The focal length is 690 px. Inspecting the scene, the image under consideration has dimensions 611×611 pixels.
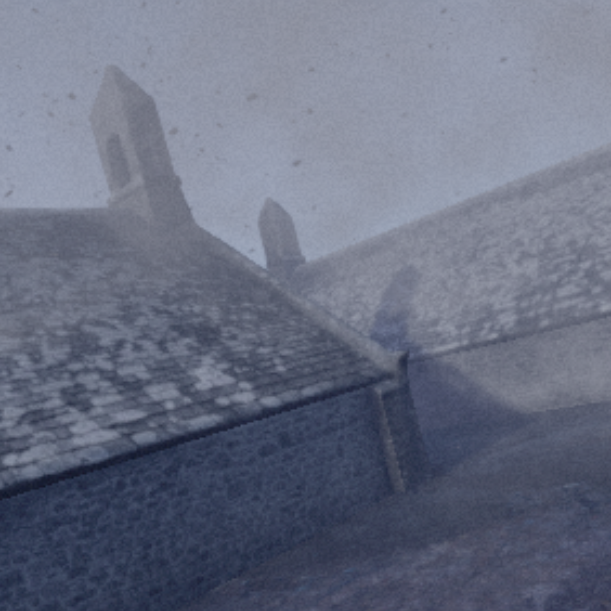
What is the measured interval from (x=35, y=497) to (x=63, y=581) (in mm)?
1369

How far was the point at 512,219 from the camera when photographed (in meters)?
29.1

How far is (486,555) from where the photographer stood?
9901 mm

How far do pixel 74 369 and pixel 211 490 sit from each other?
3.37 meters

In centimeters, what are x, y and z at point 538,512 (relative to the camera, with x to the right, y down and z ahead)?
(410, 363, 1147)

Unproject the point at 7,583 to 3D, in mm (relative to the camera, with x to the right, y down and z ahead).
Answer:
(-4297, 4048, 9795)

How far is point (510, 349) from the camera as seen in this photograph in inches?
962

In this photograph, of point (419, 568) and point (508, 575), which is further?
point (419, 568)

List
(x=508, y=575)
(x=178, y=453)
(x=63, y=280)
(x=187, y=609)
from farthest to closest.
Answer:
(x=63, y=280)
(x=178, y=453)
(x=187, y=609)
(x=508, y=575)

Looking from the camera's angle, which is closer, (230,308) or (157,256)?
(230,308)

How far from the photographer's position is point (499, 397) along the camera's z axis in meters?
24.9

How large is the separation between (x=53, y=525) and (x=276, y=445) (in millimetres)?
4876

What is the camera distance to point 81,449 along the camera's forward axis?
11.2 meters

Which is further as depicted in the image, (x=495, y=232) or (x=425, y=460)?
(x=495, y=232)

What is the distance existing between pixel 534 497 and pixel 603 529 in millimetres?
2902

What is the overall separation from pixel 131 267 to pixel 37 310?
3458mm

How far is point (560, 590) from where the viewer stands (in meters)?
7.87

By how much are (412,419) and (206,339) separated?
213 inches

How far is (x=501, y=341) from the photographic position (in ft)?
80.3

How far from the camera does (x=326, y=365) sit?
16.4m

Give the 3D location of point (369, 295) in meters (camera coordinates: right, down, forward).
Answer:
(3.01, -0.25, 32.44)

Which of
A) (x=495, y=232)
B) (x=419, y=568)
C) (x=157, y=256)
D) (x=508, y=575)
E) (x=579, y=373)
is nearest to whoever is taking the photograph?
(x=508, y=575)

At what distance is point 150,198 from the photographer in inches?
816
